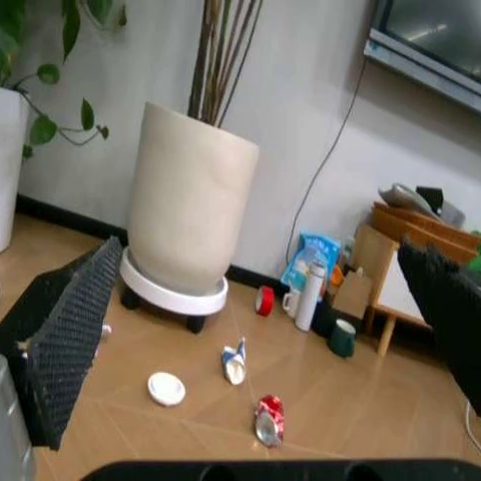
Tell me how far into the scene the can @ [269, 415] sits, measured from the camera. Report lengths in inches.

Roughly 31.0 inches.

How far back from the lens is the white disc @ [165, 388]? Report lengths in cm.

Roughly 80.1 centimeters.

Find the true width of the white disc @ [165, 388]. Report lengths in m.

Roughly 0.093 meters.

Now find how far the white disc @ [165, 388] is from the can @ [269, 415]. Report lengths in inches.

Roughly 10.2 inches.

